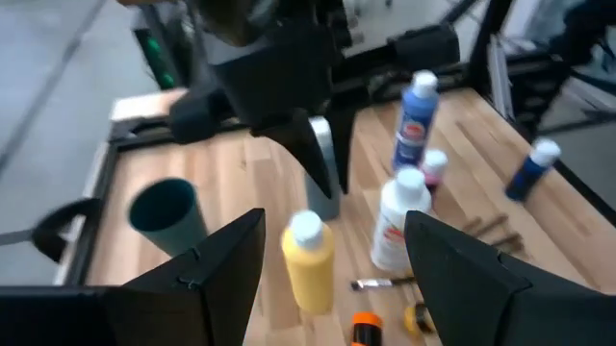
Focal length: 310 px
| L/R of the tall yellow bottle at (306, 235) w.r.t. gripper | left |
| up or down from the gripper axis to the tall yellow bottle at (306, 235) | down |
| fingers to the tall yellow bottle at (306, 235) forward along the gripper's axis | 135 mm |
